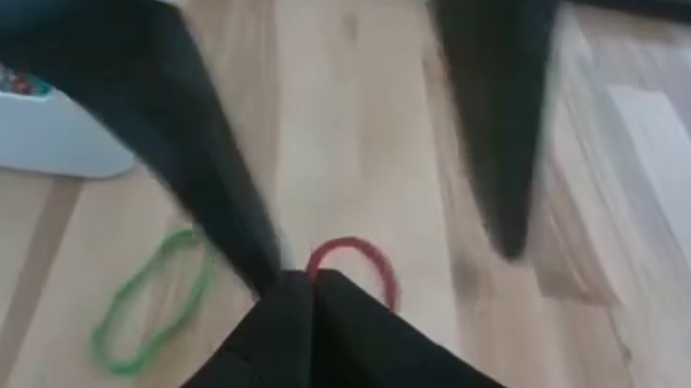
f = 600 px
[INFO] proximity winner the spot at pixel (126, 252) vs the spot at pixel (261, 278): The spot at pixel (261, 278)
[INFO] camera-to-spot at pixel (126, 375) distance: 0.218 m
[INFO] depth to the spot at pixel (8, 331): 0.215 m
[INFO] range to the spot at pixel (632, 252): 0.336 m
